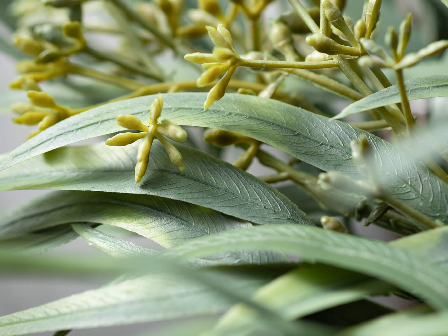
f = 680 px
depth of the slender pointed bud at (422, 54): 18.1 centimetres
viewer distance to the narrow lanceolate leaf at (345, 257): 16.7 centimetres
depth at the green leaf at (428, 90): 21.5 centimetres
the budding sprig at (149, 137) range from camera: 21.2 centimetres
